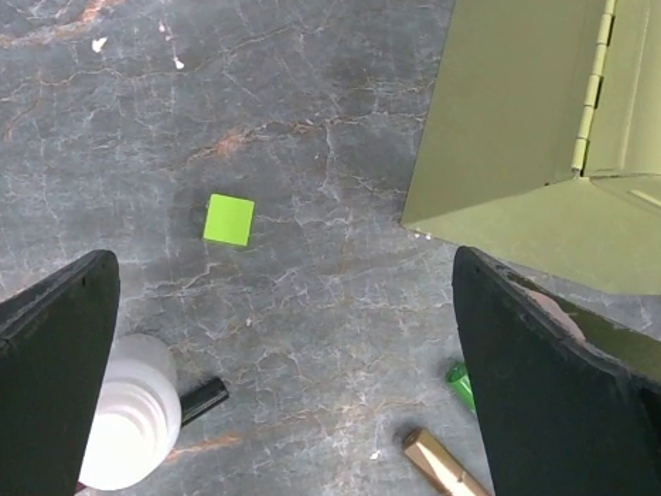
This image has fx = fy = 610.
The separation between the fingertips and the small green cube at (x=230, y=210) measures 0.188 metres.
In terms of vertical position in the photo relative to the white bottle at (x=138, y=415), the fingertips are further up.
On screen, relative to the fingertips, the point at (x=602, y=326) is lower.
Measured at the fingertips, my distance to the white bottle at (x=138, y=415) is 0.087 metres.
